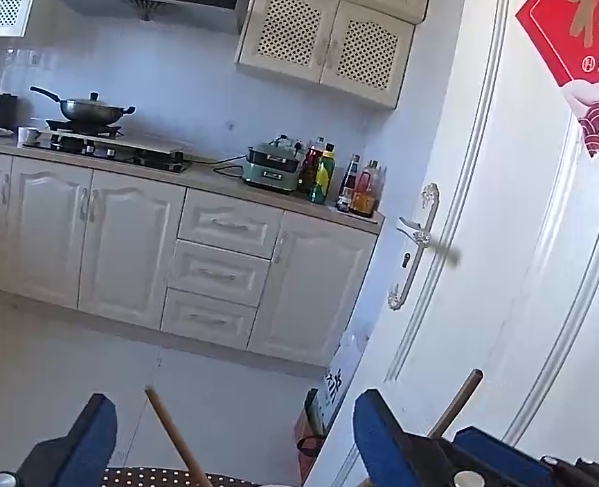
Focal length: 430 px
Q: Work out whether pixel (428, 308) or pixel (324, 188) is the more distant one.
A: pixel (324, 188)
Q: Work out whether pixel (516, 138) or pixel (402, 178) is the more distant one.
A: pixel (402, 178)
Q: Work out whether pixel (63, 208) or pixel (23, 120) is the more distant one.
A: pixel (23, 120)
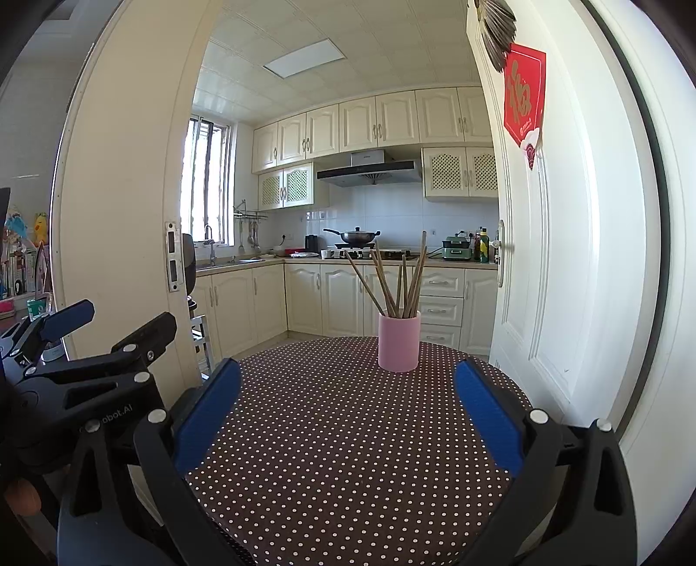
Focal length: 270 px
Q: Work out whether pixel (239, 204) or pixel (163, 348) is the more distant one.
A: pixel (239, 204)
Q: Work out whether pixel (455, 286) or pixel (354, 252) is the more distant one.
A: pixel (354, 252)
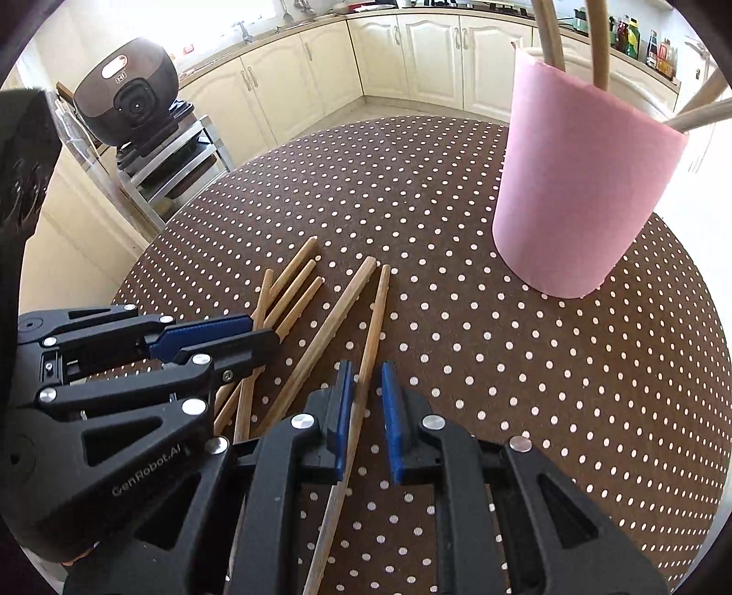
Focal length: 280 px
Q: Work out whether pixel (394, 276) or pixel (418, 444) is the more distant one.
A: pixel (394, 276)
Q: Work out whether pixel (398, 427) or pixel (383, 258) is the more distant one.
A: pixel (383, 258)
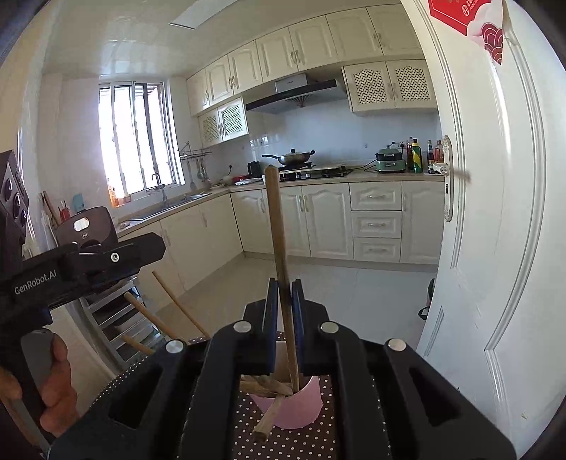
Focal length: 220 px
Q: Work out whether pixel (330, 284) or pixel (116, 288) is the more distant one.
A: pixel (330, 284)
